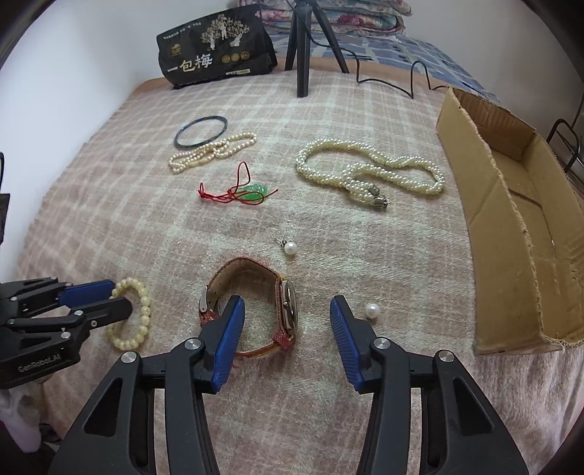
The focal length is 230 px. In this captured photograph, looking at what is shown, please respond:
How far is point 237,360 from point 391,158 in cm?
20.4

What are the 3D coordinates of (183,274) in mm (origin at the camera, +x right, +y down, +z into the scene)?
(-75, 23, 147)

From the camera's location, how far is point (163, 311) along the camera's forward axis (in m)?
0.135

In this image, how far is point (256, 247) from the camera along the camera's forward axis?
6.00 inches

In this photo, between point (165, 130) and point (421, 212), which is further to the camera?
point (165, 130)

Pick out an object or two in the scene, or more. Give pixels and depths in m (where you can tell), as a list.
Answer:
- tripod [301, 47]
- red-strap watch [252, 272]: 0.142 m
- small pearl strand [213, 151]
- open cardboard box [519, 219]
- twisted pearl necklace [369, 172]
- dark bangle [201, 130]

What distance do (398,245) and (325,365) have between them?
92 millimetres

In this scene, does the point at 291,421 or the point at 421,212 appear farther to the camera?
the point at 421,212

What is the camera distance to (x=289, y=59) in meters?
0.310

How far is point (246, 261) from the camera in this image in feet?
0.433

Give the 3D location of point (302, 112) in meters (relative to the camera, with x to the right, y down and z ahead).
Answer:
(0.017, -0.153, 0.233)

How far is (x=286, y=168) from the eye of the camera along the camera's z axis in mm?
188

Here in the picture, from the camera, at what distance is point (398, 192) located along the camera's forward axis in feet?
0.537

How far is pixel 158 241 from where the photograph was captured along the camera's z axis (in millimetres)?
164

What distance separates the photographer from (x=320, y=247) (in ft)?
0.484

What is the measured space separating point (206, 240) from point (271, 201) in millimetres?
57

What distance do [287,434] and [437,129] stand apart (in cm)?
31.9

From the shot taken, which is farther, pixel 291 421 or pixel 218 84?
pixel 218 84
